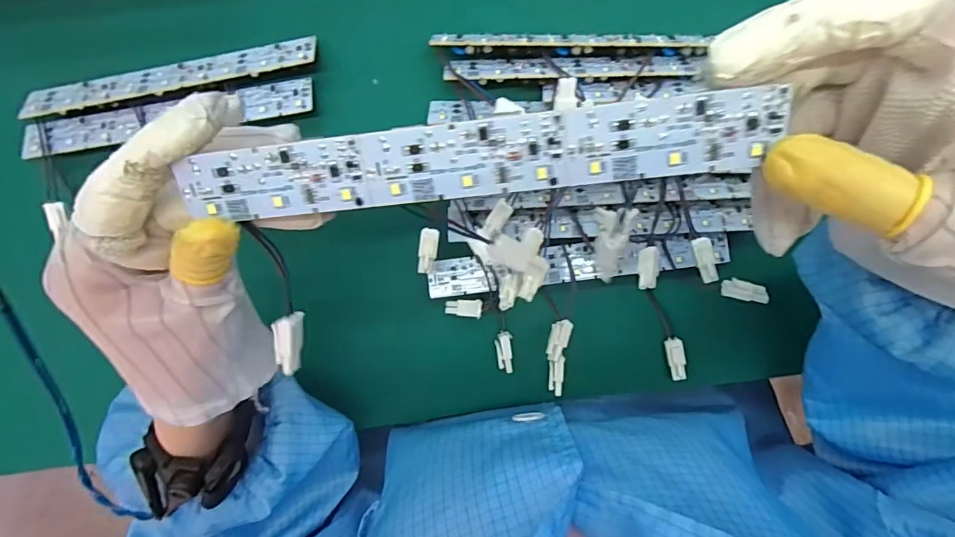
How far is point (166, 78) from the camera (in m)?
0.31
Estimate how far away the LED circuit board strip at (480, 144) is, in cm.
15.5
